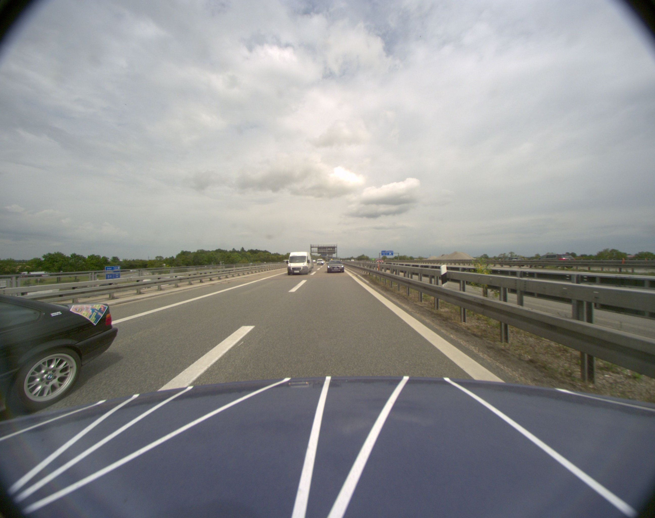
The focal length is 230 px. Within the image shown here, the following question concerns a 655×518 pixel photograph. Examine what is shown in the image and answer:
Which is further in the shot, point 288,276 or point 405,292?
point 288,276

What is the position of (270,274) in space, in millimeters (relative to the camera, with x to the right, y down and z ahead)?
(-6964, 1480, 27228)

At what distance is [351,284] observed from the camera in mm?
13315

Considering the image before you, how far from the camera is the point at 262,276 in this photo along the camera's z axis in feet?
79.7

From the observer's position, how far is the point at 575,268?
21.0 m

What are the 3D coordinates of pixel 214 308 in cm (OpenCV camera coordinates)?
(-411, 169, 828)

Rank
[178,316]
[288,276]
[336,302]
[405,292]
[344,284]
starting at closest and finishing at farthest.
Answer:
[178,316], [336,302], [405,292], [344,284], [288,276]

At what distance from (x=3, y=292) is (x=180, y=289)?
6.61 m

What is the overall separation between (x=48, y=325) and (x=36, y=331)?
0.40ft

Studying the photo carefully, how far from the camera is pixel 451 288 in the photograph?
1132 centimetres

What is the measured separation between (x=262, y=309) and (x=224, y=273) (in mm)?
12776

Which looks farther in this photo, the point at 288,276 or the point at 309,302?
the point at 288,276

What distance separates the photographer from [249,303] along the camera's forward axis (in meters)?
9.03

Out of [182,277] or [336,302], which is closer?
[336,302]

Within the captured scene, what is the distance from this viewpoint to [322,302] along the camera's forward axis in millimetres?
8773

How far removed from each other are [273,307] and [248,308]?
84 cm

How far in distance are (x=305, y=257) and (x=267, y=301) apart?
627 inches

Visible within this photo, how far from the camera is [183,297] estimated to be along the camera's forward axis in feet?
35.8

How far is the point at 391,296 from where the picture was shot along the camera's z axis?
9.32 m

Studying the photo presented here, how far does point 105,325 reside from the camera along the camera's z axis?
3.26 metres

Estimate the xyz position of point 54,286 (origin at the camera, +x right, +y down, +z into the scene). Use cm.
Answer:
(-1003, 90, 840)

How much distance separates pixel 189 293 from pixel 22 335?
10.6 m

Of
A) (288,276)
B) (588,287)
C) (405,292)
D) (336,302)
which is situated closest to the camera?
(588,287)
